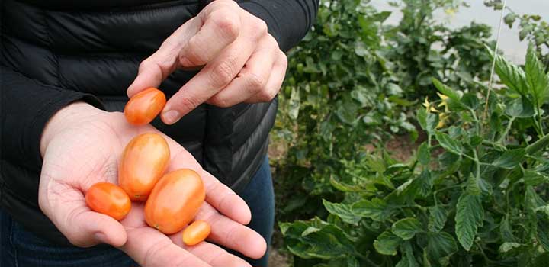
the elongated tomato at (142, 165) aperture needed ... 3.2 centimetres
the elongated tomato at (142, 165) real-world length ... 5.0 centimetres
